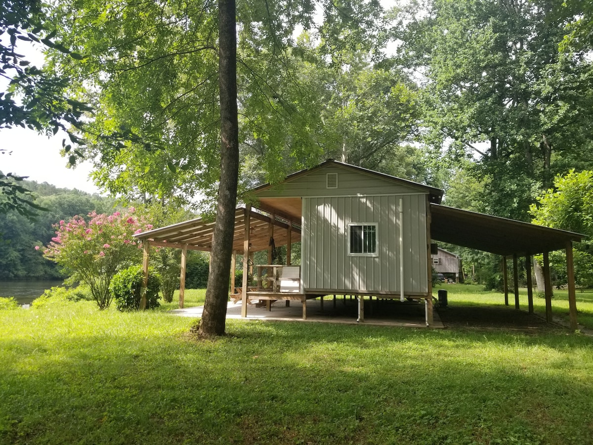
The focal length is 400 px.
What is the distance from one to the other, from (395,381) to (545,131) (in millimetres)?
19661

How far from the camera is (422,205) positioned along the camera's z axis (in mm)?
10961

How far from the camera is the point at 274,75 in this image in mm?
12602

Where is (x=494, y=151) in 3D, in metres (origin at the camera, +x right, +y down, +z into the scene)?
(11.17, -4.00, 22.61)

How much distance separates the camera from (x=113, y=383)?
5.22 meters

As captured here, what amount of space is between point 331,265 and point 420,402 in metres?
6.86

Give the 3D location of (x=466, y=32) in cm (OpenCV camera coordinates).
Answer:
(944, -1054, 2228)

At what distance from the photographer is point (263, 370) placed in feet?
19.8

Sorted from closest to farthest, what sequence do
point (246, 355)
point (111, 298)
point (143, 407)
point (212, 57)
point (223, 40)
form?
1. point (143, 407)
2. point (246, 355)
3. point (223, 40)
4. point (212, 57)
5. point (111, 298)

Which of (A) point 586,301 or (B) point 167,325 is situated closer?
(B) point 167,325

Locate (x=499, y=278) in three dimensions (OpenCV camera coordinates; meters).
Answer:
(14.36, 3.93, 28.28)

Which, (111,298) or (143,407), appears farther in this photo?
(111,298)

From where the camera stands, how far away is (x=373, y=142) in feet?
85.7

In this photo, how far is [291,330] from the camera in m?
9.74

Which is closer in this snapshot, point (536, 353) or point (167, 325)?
point (536, 353)

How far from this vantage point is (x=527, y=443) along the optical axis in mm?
3797

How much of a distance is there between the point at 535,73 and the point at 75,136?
23.6 meters

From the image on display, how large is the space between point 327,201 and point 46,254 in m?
10.4

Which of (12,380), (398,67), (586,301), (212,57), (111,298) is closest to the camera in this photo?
(12,380)

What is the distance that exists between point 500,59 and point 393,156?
9.08 metres

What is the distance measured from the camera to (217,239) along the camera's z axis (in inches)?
333

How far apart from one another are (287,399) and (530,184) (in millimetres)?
19724

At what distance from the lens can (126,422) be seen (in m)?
4.10
